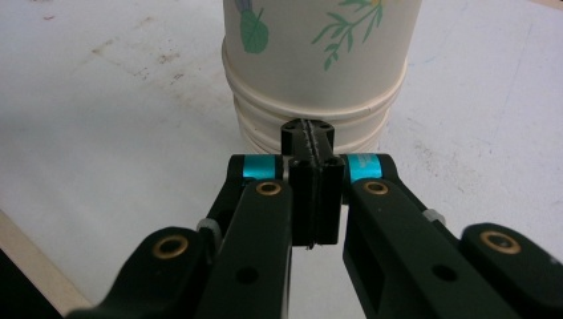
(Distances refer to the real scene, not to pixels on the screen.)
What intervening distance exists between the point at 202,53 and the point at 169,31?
0.055 metres

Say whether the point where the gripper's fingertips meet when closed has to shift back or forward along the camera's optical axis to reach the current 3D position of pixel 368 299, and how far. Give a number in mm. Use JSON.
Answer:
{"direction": "back", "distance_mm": 39}

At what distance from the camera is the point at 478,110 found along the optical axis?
0.243 m

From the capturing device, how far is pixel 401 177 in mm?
207

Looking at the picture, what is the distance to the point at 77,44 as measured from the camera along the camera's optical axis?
0.947ft

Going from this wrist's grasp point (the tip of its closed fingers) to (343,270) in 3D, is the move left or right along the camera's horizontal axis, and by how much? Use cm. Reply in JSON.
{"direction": "right", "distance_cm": 2.9}

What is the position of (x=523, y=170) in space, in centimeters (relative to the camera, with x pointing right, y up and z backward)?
(18.0, -0.8, -21.1)

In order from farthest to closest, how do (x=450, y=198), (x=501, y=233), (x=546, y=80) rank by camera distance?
(x=546, y=80) → (x=450, y=198) → (x=501, y=233)

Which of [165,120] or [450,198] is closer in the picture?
[450,198]

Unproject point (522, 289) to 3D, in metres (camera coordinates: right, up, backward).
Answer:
(0.043, -0.023, -0.051)

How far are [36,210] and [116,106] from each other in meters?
0.097

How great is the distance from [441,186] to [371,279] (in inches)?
6.32

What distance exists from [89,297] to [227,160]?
117mm

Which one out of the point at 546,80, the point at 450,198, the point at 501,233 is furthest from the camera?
the point at 546,80

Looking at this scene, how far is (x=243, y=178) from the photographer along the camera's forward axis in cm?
9.5

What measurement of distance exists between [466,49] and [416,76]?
0.073 meters

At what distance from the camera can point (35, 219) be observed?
0.622 ft

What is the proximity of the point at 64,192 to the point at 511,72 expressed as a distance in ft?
1.278

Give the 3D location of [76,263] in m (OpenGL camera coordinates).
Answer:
(-0.125, -0.064, -0.175)

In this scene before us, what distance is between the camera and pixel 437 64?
0.901ft

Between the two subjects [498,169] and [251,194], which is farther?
[498,169]

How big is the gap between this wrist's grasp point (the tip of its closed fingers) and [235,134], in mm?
127

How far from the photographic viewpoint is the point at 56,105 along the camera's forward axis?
244 millimetres

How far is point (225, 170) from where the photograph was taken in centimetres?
21.0

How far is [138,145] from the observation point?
22.2 centimetres

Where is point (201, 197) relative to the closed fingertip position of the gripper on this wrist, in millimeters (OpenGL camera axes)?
(-64, -18, -86)

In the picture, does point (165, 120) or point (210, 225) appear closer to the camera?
point (210, 225)
